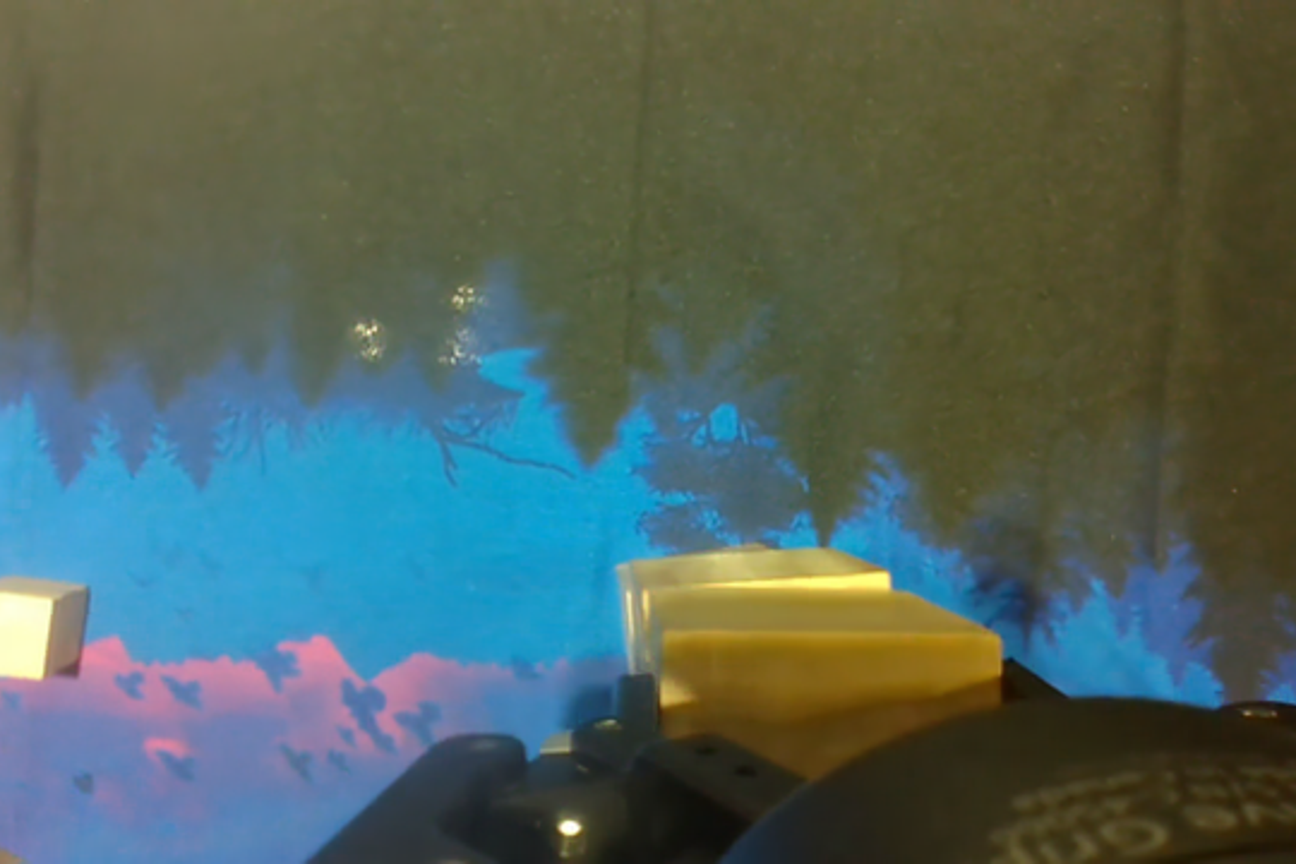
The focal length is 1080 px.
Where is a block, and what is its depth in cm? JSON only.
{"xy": [22, 613], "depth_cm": 37.8}
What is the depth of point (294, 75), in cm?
41.5
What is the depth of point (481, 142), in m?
0.421
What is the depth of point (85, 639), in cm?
40.7
